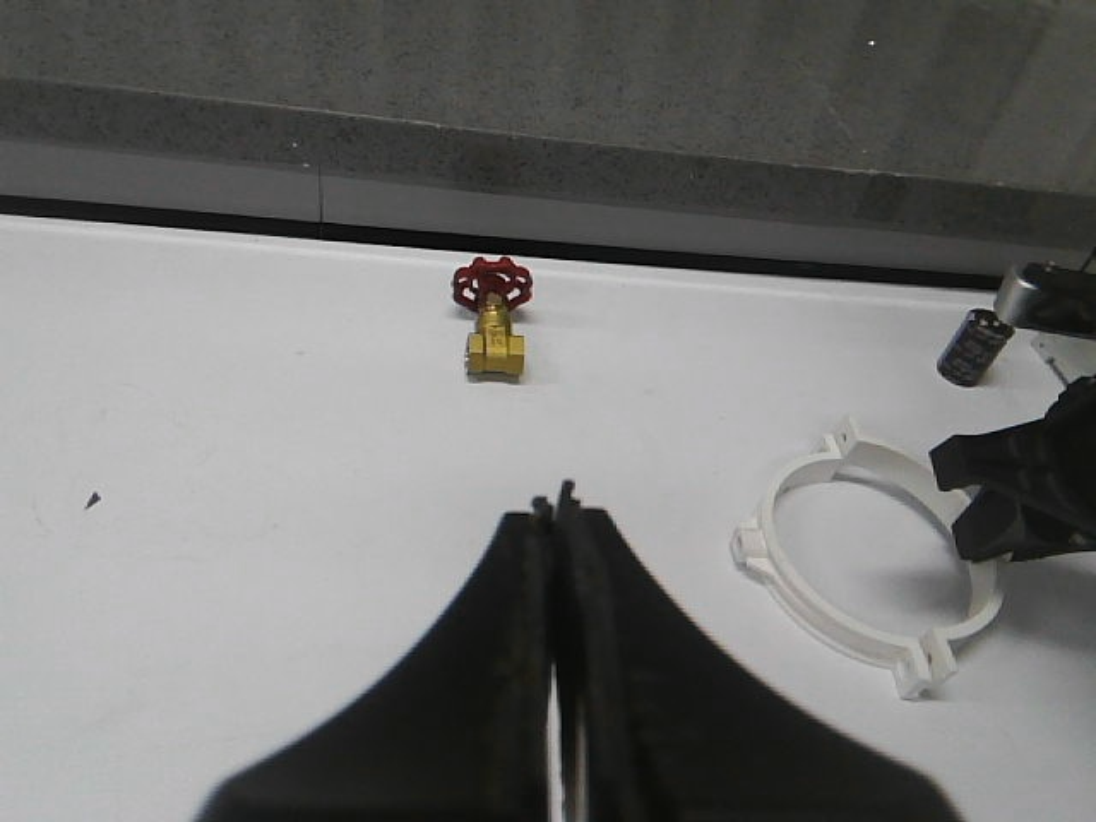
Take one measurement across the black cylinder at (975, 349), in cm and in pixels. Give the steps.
True size ≈ 2.9 cm
Edge pixels: (954, 335), (992, 361)
Size in pixels = √((992 − 954)² + (361 − 335)²) = 46 px
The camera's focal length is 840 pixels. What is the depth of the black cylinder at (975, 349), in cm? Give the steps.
Depth = focal length × true size ÷ size in pixels = 840 × 2.9 ÷ 46 = 53.0 cm
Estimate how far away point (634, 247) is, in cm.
62.5
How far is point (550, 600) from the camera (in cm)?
10.7
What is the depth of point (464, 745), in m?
0.067
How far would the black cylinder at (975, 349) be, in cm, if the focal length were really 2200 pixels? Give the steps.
Depth = focal length × true size ÷ size in pixels = 2200 × 2.9 ÷ 46 = 138.7 cm
